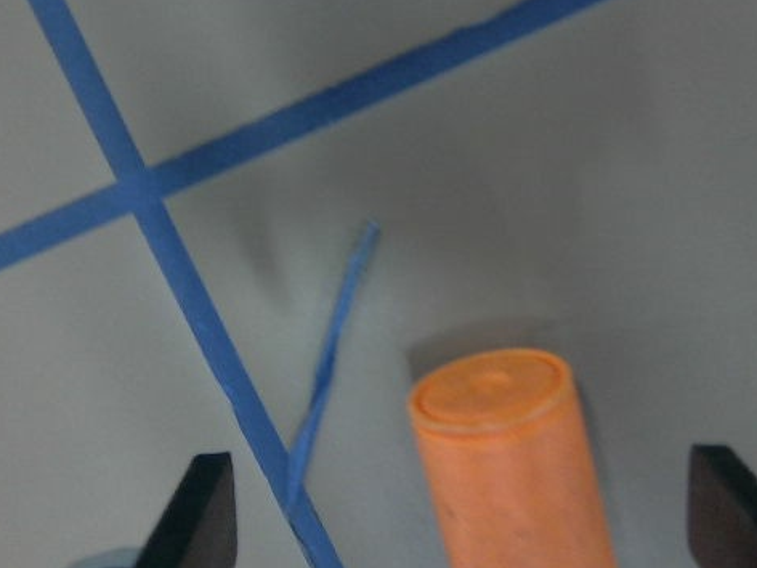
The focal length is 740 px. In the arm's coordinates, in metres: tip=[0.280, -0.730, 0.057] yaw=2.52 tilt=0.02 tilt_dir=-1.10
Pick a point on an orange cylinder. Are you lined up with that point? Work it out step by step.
Orange cylinder: pixel (514, 469)
Spot straight below the gripper: (449, 412)
Offset right in the image ≈ 0.015 m
Offset up in the image ≈ -0.013 m
Image right, in the arm's axes = (cos(yaw), sin(yaw)) = (cos(2.52), sin(2.52)) = (-0.813, 0.582)
Image up, in the arm's axes = (-sin(yaw), cos(yaw)) = (-0.582, -0.813)
Move = offset right × image right + offset up × image up = 0.015 × (-0.813, 0.582) + (-0.013) × (-0.582, -0.813) = (-0.005, 0.019) m
New position = tip + move = (0.280, -0.730) + (-0.005, 0.019) = (0.275, -0.711) m
Length of the move = √((-0.005)² + 0.019²) = 0.01965 m
Lined up (within 0.02 m)? 0.01965 < 0.02, so yes
